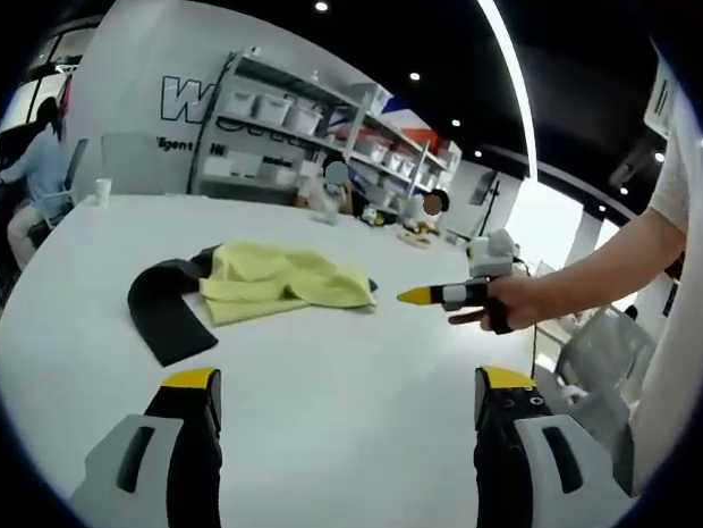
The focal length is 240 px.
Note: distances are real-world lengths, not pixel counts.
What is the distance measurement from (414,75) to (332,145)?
64.60 inches

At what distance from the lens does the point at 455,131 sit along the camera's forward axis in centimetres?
424.5

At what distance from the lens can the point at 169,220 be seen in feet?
1.757

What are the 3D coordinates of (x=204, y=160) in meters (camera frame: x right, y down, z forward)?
(-1.204, -0.846, 1.579)

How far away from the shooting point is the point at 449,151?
4.482 metres

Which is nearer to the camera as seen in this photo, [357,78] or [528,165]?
[357,78]

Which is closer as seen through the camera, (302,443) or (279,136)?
(302,443)

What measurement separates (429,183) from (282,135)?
275.5 cm

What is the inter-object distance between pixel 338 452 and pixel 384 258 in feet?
2.370

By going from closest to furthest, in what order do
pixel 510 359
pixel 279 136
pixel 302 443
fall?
pixel 302 443 → pixel 510 359 → pixel 279 136

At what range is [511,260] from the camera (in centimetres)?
31.2

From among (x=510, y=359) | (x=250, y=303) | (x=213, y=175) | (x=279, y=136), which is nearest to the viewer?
(x=250, y=303)

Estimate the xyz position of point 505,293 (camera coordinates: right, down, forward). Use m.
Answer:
(0.220, 0.042, 0.293)

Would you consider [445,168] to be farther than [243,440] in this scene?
Yes

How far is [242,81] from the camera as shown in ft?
5.751

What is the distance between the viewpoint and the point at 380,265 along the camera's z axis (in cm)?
76.9

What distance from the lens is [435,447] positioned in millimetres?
211

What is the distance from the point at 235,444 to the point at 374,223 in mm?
1300

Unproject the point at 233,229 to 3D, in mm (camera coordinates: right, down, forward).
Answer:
(-340, -98, 629)

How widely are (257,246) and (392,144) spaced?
3.893 metres

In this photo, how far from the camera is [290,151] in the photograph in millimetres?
2660

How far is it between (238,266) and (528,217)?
244.80 inches

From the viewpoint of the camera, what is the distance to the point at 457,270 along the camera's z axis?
1.079 meters
